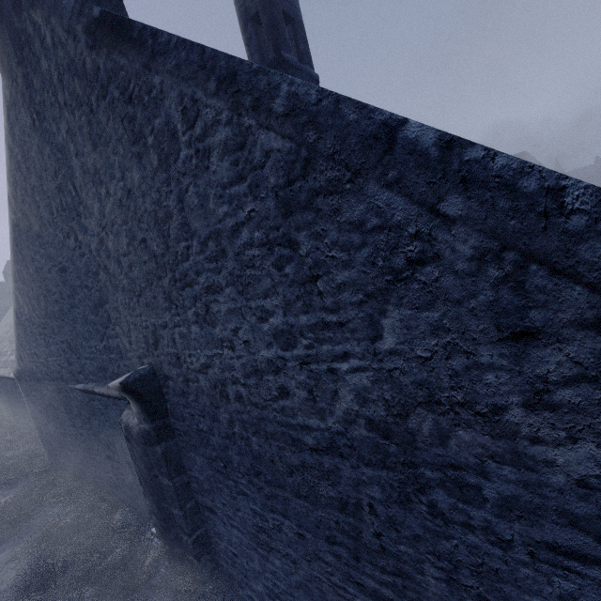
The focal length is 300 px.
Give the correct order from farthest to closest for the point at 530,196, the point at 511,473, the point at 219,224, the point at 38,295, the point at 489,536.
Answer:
1. the point at 38,295
2. the point at 219,224
3. the point at 489,536
4. the point at 511,473
5. the point at 530,196

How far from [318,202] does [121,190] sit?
271cm

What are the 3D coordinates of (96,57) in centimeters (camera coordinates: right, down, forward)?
(-204, -243, 301)

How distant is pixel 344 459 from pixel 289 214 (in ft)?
5.76

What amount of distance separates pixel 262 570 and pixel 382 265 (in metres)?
3.84

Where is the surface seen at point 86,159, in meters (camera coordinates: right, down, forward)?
(-2.67, -1.76, 3.75)

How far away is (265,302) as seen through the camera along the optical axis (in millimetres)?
2275

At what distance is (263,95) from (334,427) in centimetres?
226

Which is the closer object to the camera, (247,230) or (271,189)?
(271,189)

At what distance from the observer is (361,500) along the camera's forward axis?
2158mm

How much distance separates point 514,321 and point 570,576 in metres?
1.25

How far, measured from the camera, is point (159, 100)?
99.0 inches

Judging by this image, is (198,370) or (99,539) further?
(99,539)

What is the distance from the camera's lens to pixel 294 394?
2.33m

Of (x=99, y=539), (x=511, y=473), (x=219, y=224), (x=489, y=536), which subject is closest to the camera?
(x=511, y=473)

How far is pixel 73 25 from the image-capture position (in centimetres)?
315

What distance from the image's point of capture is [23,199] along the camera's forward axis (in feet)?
18.2

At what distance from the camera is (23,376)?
8.27 meters

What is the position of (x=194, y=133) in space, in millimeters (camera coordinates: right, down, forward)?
(-818, -1291, 2328)

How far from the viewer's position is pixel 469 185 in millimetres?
1302

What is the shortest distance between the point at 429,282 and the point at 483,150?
603mm

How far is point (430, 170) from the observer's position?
1.38 m

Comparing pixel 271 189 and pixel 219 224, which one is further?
pixel 219 224
